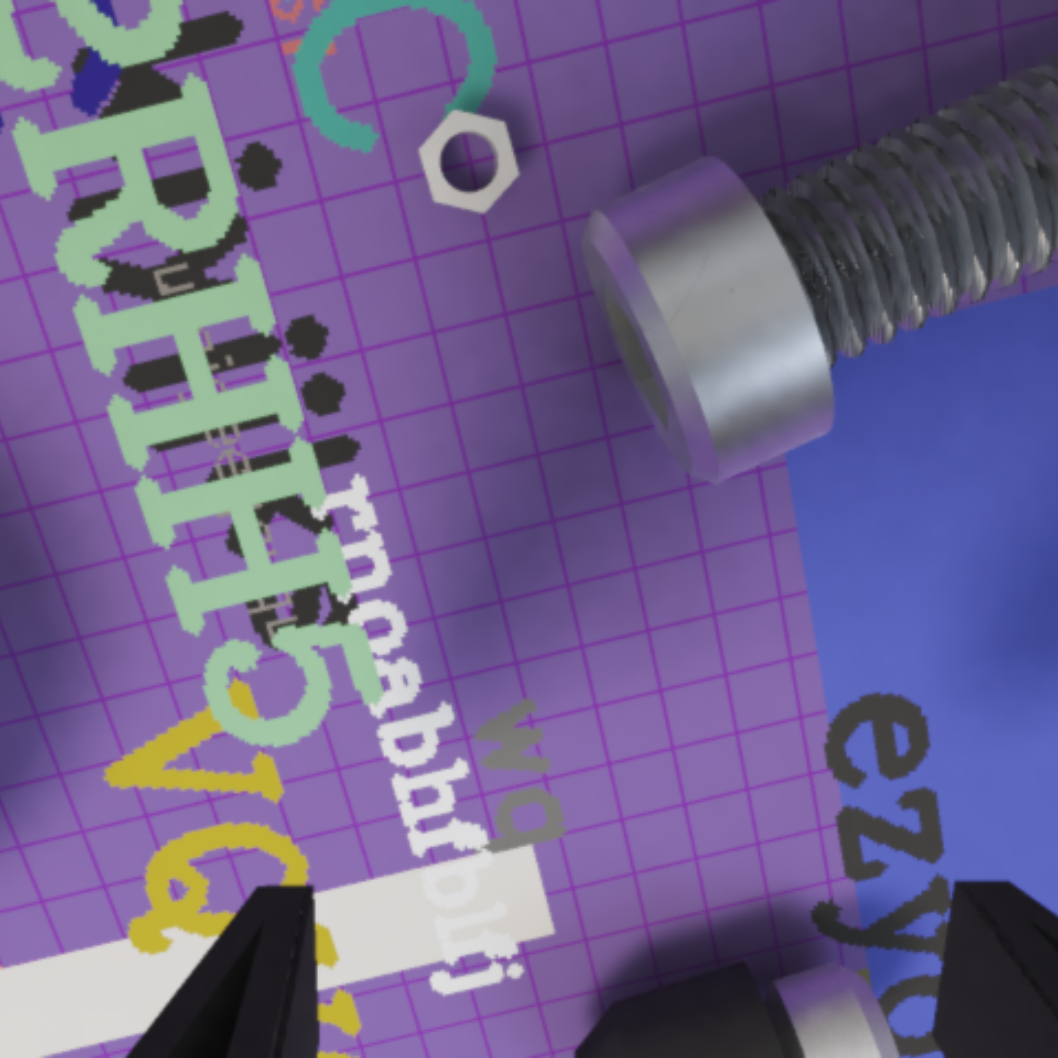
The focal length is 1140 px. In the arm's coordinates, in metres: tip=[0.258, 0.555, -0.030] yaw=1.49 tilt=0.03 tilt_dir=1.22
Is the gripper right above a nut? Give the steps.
Nut: pixel (501, 155)
Going straight down, the gripper lands at: (571, 754)
Error right in the picture ≈ -0.011 m
Error up in the picture ≈ 0.074 m
Picture right, in the arm's axes = (cos(yaw), sin(yaw)) = (cos(1.49), sin(1.49)) = (0.081, 0.997)
Picture up, in the arm's axes = (-sin(yaw), cos(yaw)) = (-0.997, 0.081)
Move = error right × picture right + error up × picture up = -0.011 × (0.081, 0.997) + 0.074 × (-0.997, 0.081) = (-0.075, -0.005) m
New position = tip + move = (0.258, 0.555) + (-0.075, -0.005) = (0.183, 0.550) m
Distance to move = √((-0.075)² + (-0.005)²) = 0.075 m
Lined up (within 0.02 m)? 0.075 ≥ 0.02, so no
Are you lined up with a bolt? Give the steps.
Bolt: pixel (959, 208)
Going straight down, the gripper lands at: (571, 754)
Error right in the picture ≈ 0.031 m
Error up in the picture ≈ 0.070 m
Picture right, in the arm's axes = (cos(yaw), sin(yaw)) = (cos(1.49), sin(1.49)) = (0.081, 0.997)
Picture up, in the arm's axes = (-sin(yaw), cos(yaw)) = (-0.997, 0.081)
Move = error right × picture right + error up × picture up = 0.031 × (0.081, 0.997) + 0.070 × (-0.997, 0.081) = (-0.067, 0.037) m
New position = tip + move = (0.258, 0.555) + (-0.067, 0.037) = (0.191, 0.592) m
Distance to move = √((-0.067)² + 0.037²) = 0.077 m
Lined up (within 0.02 m)? 0.077 ≥ 0.02, so no
